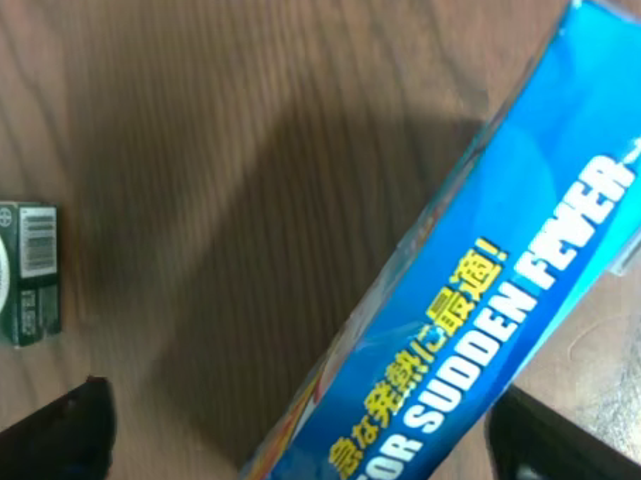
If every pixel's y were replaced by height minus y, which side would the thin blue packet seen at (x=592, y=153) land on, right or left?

Right

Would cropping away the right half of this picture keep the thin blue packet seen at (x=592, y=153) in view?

No

